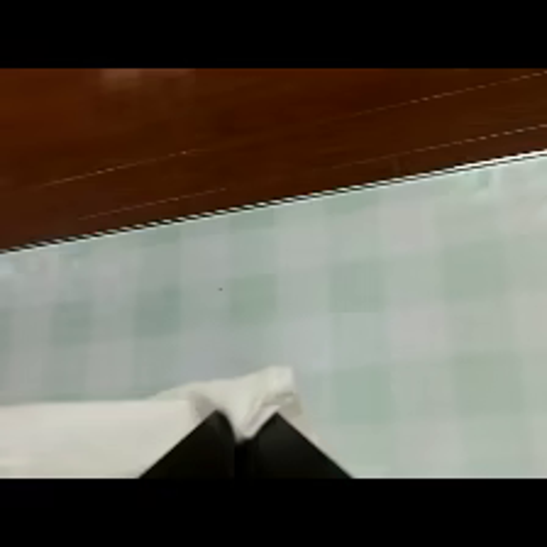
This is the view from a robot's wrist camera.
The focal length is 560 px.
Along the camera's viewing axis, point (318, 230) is 0.425 m out.
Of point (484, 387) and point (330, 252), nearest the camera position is point (484, 387).
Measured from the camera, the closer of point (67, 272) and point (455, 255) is point (455, 255).
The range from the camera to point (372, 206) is 0.416 m.
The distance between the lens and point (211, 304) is 0.433 m.
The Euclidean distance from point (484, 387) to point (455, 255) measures 0.092 m.
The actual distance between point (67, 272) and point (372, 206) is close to 0.261 m.
